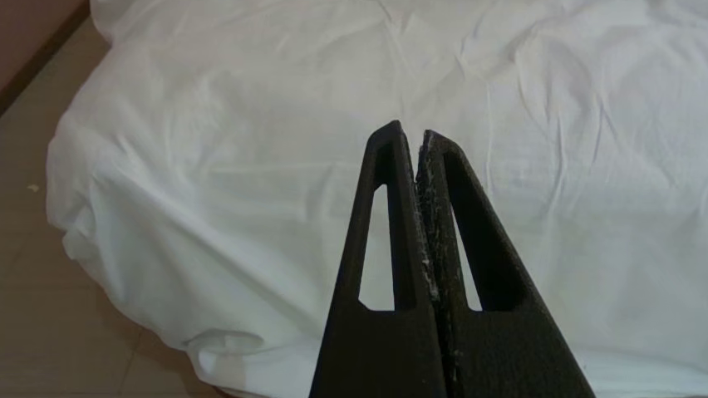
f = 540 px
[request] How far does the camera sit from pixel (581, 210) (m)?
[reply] 0.388 metres
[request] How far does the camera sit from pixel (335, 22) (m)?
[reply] 0.490 metres
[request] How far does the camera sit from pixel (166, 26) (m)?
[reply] 0.514 metres
